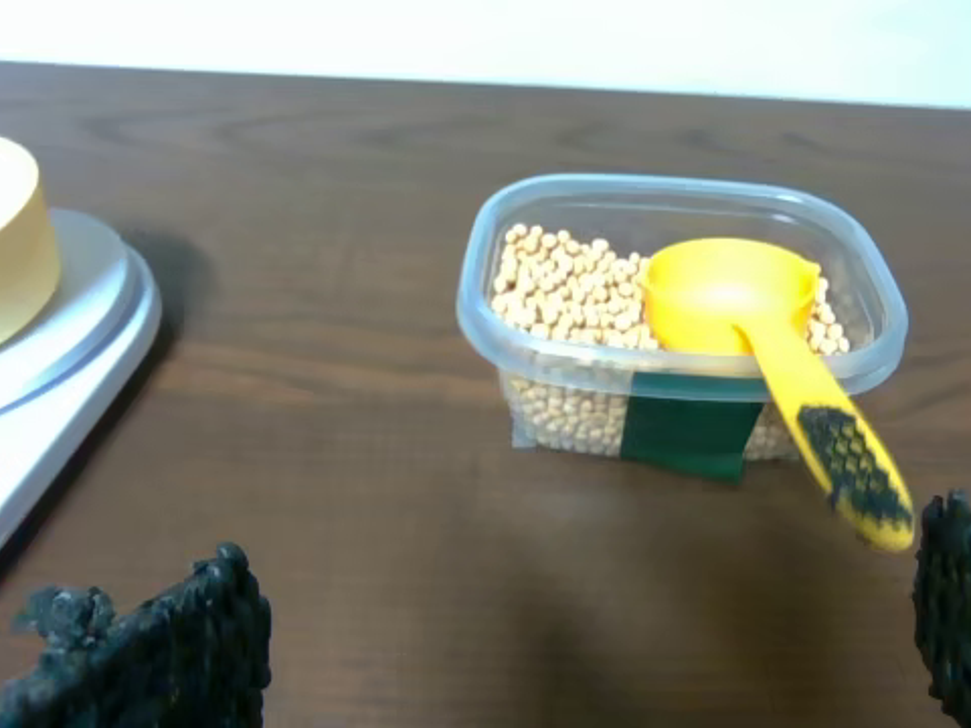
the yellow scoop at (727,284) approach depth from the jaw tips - 179 millimetres
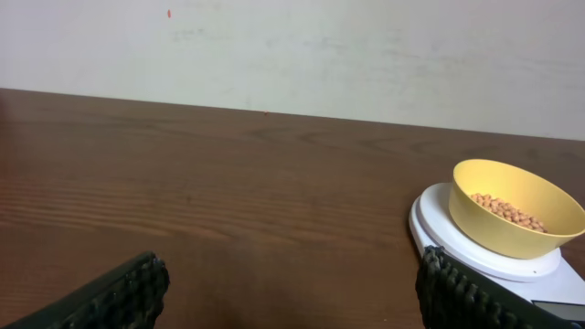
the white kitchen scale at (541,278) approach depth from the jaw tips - 132 millimetres
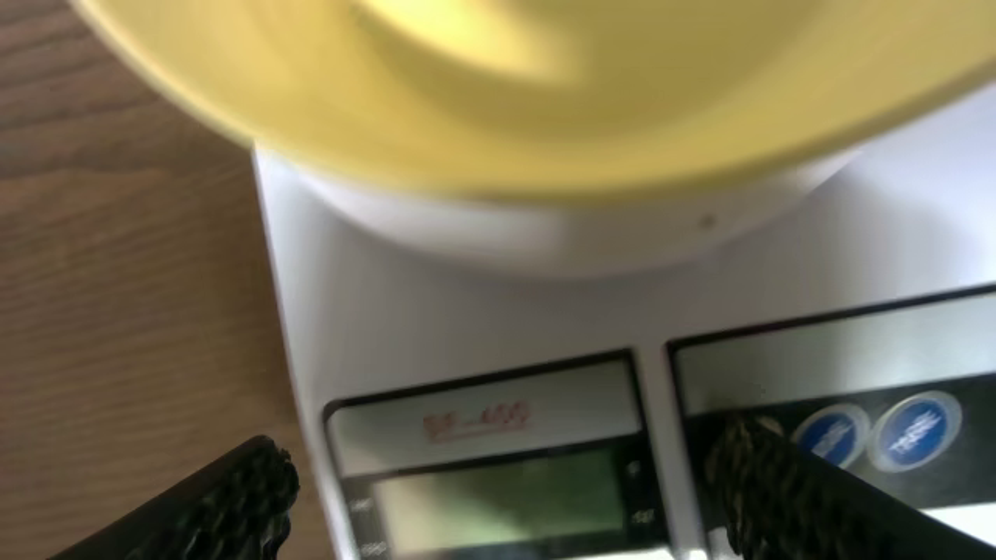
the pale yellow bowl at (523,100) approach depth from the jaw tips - 17 millimetres
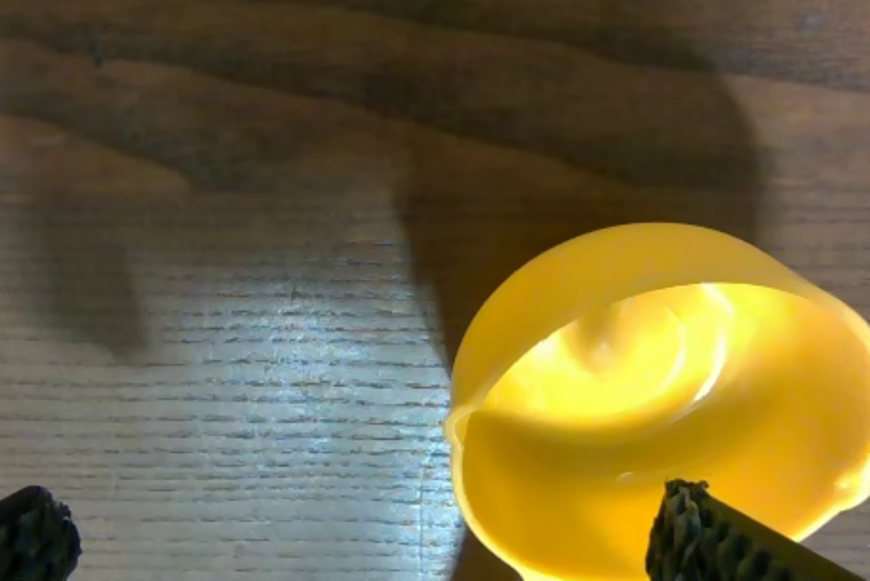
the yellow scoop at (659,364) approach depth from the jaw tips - 30 millimetres
